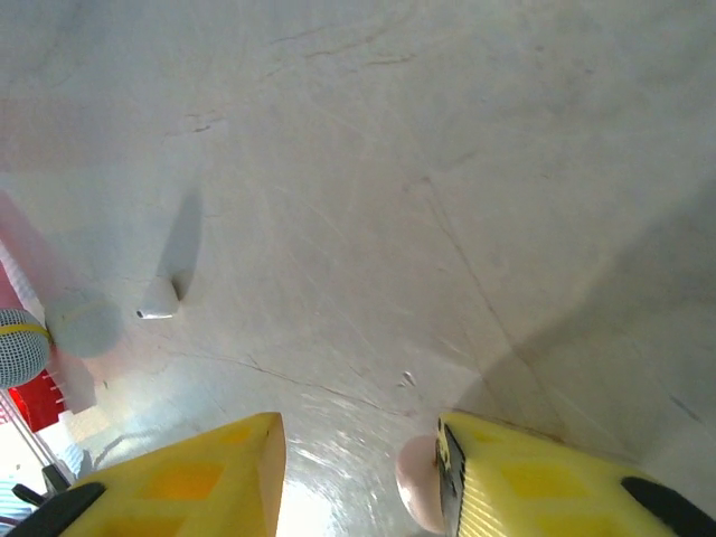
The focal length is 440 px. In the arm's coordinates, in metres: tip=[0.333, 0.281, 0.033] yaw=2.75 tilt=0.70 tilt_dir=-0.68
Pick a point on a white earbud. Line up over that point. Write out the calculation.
White earbud: pixel (158, 299)
Spot straight below the gripper: (411, 394)
Gap right in the image ≈ -0.107 m
Gap up in the image ≈ 0.005 m
Image right, in the arm's axes = (cos(yaw), sin(yaw)) = (cos(2.75), sin(2.75)) = (-0.924, 0.382)
Image up, in the arm's axes = (-sin(yaw), cos(yaw)) = (-0.382, -0.924)
Move = gap right × image right + gap up × image up = -0.107 × (-0.924, 0.382) + 0.005 × (-0.382, -0.924) = (0.097, -0.045) m
New position = tip + move = (0.333, 0.281) + (0.097, -0.045) = (0.430, 0.236) m
Length of the move = √(0.097² + (-0.045)²) = 0.107 m
Already lined up (within 0.02 m)? 0.107 ≥ 0.02, so no
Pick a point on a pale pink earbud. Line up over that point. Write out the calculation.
Pale pink earbud: pixel (416, 492)
Spot straight below the gripper: (411, 394)
Gap right in the image ≈ 0.009 m
Gap up in the image ≈ -0.016 m
Image right, in the arm's axes = (cos(yaw), sin(yaw)) = (cos(2.75), sin(2.75)) = (-0.924, 0.382)
Image up, in the arm's axes = (-sin(yaw), cos(yaw)) = (-0.382, -0.924)
Move = gap right × image right + gap up × image up = 0.009 × (-0.924, 0.382) + (-0.016) × (-0.382, -0.924) = (-0.002, 0.018) m
New position = tip + move = (0.333, 0.281) + (-0.002, 0.018) = (0.331, 0.299) m
Length of the move = √((-0.002)² + 0.018²) = 0.018 m
Already lined up (within 0.02 m)? 0.018 < 0.02, so yes
